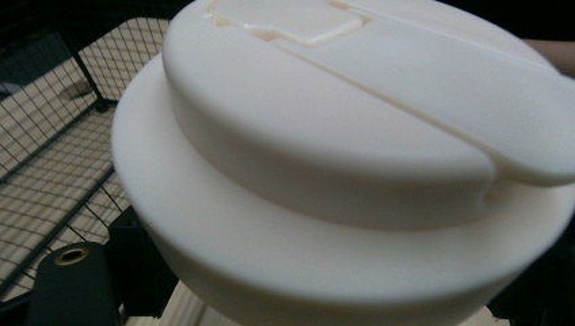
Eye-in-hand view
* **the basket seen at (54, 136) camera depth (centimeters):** 34.7
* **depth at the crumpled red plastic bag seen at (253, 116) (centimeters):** no crumpled red plastic bag in this image
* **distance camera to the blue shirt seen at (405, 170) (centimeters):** no blue shirt in view
